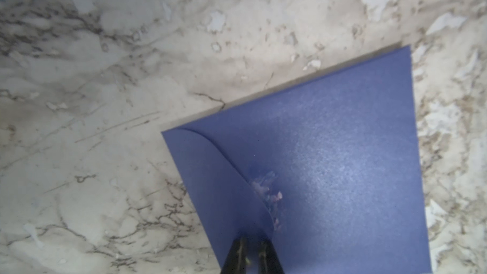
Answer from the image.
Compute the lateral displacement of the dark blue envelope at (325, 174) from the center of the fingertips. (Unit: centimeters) 3.7 cm right
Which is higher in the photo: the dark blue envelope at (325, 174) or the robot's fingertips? the dark blue envelope at (325, 174)
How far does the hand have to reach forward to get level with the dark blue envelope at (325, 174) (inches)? 0.5 in
